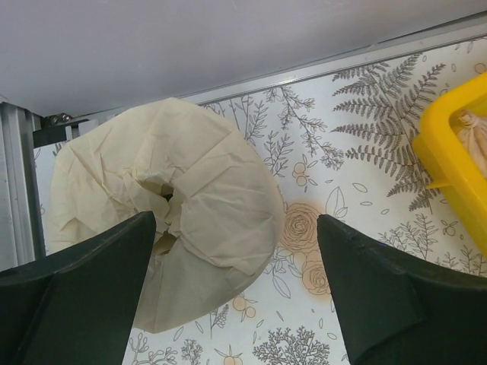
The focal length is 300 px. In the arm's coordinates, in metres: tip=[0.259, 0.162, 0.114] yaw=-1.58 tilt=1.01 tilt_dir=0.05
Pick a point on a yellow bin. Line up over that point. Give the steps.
Yellow bin: pixel (437, 146)
Where the gripper would land: (234, 221)
Offset right in the image ≈ 0.119 m
Offset up in the image ≈ 0.046 m
Image right, in the arm's axes = (cos(yaw), sin(yaw)) = (cos(-1.58), sin(-1.58)) = (-0.009, -1.000)
Image up, in the arm's axes = (-sin(yaw), cos(yaw)) = (1.000, -0.009)
Move = offset right × image right + offset up × image up = 0.119 × (-0.009, -1.000) + 0.046 × (1.000, -0.009) = (0.045, -0.119) m
Goal = tip + move = (0.259, 0.162) + (0.045, -0.119) = (0.304, 0.043) m
Distance to move = √(0.045² + (-0.119)²) = 0.127 m
Lined up already (within 0.02 m)? 0.127 ≥ 0.02, so no
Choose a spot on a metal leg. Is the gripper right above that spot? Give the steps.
Metal leg: pixel (20, 223)
Where the gripper would land: (234, 221)
Offset right in the image ≈ -0.212 m
Offset up in the image ≈ -0.004 m
Image right, in the arm's axes = (cos(yaw), sin(yaw)) = (cos(-1.58), sin(-1.58)) = (-0.009, -1.000)
Image up, in the arm's axes = (-sin(yaw), cos(yaw)) = (1.000, -0.009)
Move = offset right × image right + offset up × image up = -0.212 × (-0.009, -1.000) + (-0.004) × (1.000, -0.009) = (-0.002, 0.212) m
Goal = tip + move = (0.259, 0.162) + (-0.002, 0.212) = (0.257, 0.374) m
Distance to move = √((-0.002)² + 0.212²) = 0.212 m
Lined up (within 0.02 m)? 0.212 ≥ 0.02, so no
